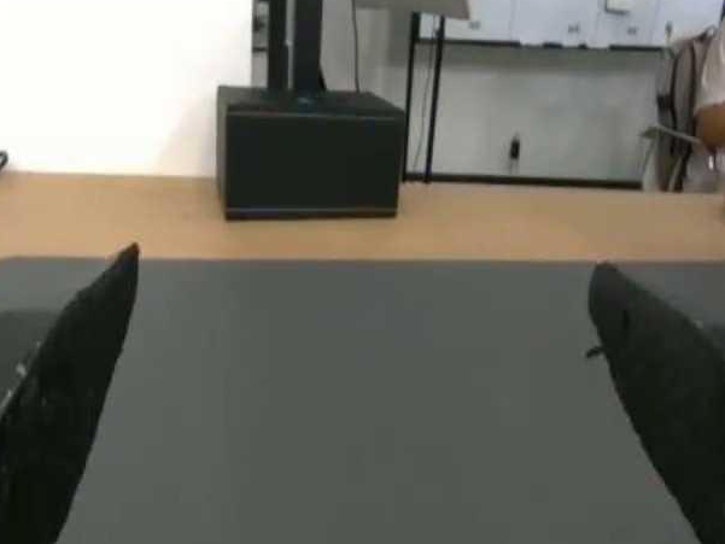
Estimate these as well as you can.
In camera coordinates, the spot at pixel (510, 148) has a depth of 3.252 m.
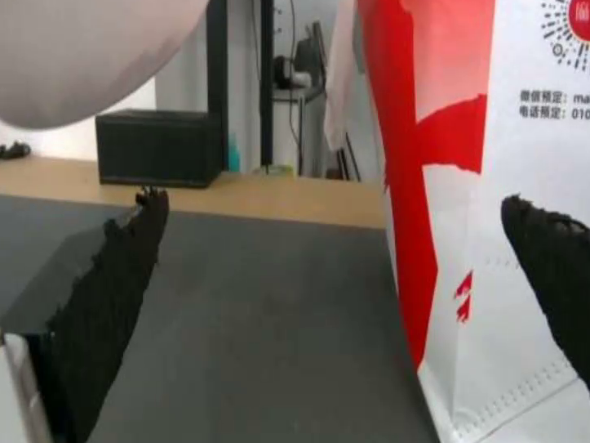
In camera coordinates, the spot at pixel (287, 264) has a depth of 0.487 m.
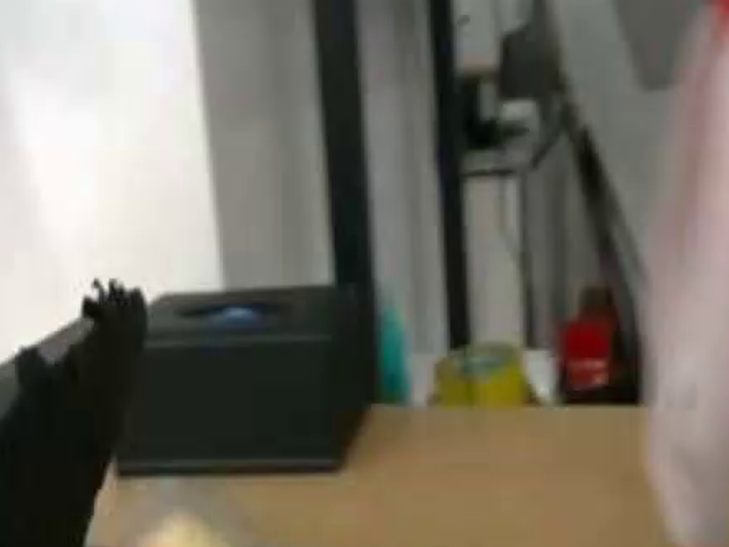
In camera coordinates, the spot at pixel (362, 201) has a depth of 0.905 m.
